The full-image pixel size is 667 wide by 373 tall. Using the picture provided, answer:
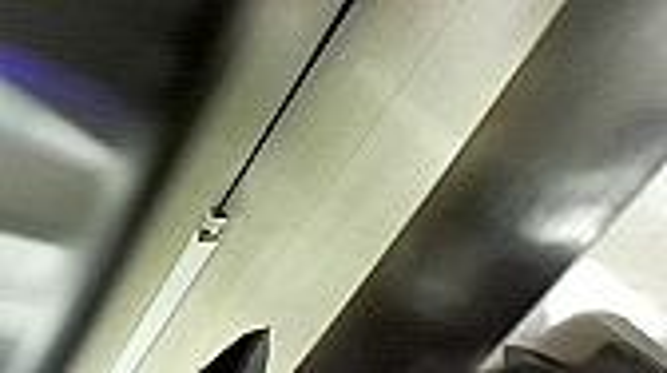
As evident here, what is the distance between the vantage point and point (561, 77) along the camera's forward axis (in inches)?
5.11

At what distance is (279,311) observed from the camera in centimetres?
106.5

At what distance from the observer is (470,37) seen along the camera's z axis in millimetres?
776

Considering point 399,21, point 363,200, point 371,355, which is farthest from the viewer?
point 363,200

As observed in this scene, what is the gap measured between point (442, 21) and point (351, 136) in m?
0.313

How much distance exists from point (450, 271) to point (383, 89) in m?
0.725

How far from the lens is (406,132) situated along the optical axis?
0.861 meters

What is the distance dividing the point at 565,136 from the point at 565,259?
0.045 meters

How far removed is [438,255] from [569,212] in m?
0.049

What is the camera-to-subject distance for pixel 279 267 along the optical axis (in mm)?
1003

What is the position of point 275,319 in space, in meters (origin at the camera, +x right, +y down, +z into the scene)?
(-0.171, 0.401, 1.075)

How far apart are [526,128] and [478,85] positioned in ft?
2.469

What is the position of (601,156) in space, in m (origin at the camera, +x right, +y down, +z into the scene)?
(0.095, -0.010, 0.127)

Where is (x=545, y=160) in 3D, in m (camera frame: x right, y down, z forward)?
(0.077, -0.009, 0.130)

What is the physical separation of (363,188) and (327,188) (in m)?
0.091

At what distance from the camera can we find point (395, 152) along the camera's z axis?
0.878 metres

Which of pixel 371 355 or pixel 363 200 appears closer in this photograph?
pixel 371 355

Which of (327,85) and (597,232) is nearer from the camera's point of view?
(597,232)

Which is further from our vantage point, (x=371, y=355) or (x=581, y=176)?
(x=371, y=355)

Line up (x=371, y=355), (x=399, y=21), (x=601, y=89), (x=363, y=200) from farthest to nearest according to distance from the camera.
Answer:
(x=363, y=200), (x=399, y=21), (x=371, y=355), (x=601, y=89)

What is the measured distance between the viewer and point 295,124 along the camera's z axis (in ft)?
2.564

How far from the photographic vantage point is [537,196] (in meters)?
0.132

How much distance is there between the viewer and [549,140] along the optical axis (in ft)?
0.421
